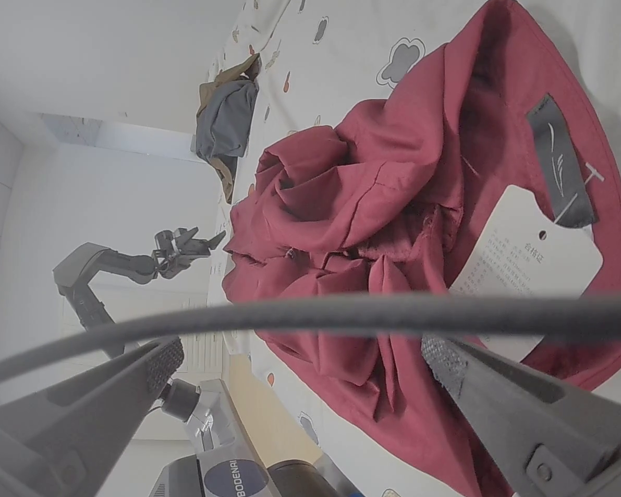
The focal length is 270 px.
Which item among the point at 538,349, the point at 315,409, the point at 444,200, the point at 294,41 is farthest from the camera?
the point at 294,41

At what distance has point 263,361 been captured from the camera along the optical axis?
426 mm

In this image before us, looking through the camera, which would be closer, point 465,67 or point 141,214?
point 465,67

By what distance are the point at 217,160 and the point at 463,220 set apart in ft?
2.774

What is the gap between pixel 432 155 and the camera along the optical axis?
0.364 ft

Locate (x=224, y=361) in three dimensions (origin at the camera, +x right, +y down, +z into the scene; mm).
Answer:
(-895, 1220, 2750)

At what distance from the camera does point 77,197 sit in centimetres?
262.2

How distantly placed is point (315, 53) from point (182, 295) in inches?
118.82

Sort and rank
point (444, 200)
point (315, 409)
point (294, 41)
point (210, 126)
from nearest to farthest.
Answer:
point (444, 200) → point (315, 409) → point (294, 41) → point (210, 126)

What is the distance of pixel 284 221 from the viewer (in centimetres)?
19.8

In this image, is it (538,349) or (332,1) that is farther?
(332,1)

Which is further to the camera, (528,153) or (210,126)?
(210,126)

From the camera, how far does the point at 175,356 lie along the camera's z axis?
94mm

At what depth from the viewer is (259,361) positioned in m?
0.445

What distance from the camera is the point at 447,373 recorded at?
3.27 inches

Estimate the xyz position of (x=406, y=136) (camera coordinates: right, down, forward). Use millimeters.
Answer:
(53, -60, 136)

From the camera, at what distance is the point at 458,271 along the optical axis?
12.7cm

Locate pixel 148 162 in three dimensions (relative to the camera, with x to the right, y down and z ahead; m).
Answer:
(-2.072, -1.042, 2.992)

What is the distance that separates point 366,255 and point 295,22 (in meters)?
0.535

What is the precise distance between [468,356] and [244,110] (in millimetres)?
810

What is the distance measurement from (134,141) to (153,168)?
422 mm

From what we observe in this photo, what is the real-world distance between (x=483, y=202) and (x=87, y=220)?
3.738 metres

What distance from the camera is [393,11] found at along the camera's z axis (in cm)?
17.1
